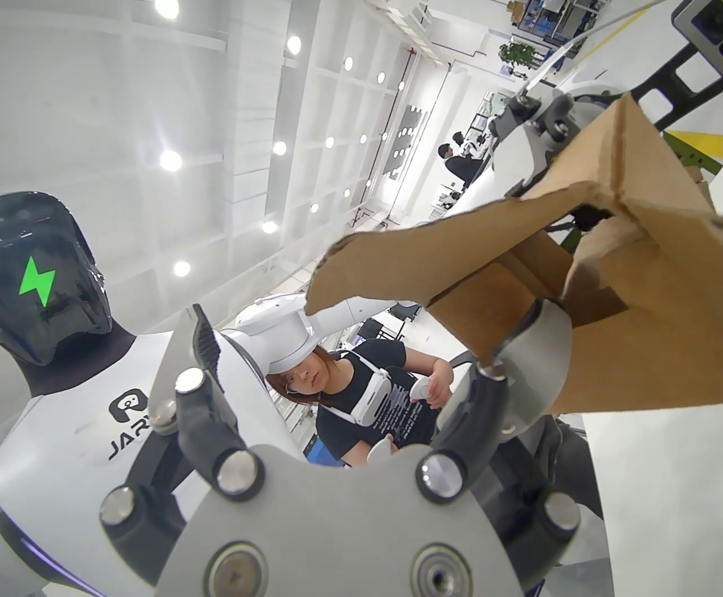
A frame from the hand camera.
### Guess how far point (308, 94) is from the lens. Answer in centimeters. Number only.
398.1

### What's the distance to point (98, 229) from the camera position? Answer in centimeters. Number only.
291.5

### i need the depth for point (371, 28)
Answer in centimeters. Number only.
411.6

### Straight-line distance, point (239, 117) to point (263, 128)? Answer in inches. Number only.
16.2

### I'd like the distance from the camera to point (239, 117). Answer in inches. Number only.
139.7

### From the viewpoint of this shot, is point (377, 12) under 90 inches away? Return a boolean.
false

